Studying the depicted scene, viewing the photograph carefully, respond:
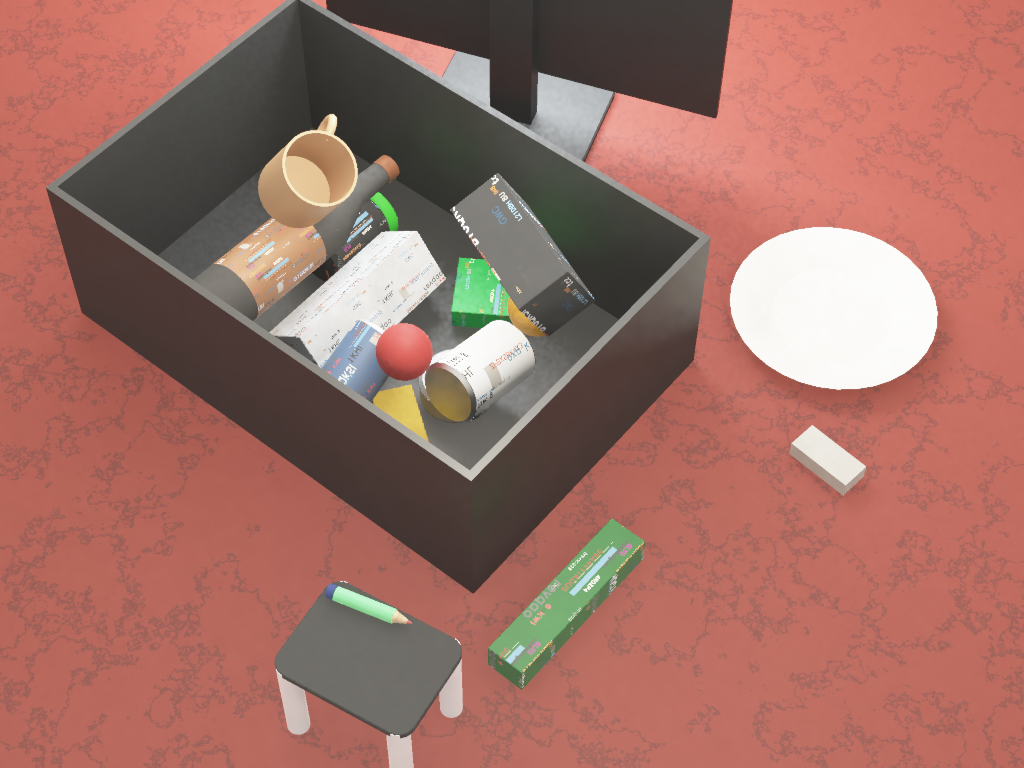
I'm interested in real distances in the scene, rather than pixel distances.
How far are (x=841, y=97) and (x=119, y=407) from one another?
100.3 cm

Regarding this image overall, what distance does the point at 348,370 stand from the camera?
6.770ft

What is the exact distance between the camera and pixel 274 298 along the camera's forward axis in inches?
82.61

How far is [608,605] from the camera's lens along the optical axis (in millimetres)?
2011

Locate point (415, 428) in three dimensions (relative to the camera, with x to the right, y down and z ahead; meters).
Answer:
(-0.106, 0.049, 2.089)

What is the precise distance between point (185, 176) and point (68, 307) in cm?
20.7

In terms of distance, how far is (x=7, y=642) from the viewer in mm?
1981

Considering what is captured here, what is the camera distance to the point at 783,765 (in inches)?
74.99

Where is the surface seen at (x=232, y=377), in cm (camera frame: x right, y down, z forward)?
(-30.4, -0.7, 206.4)

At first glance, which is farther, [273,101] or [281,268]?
[273,101]

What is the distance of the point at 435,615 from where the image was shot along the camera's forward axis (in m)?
2.00

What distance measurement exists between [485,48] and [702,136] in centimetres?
29.7

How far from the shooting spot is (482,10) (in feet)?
7.60

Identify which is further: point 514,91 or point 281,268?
point 514,91

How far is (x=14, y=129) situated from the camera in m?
2.41

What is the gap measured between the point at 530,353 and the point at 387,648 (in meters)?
0.41

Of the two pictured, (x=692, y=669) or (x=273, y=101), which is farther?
(x=273, y=101)
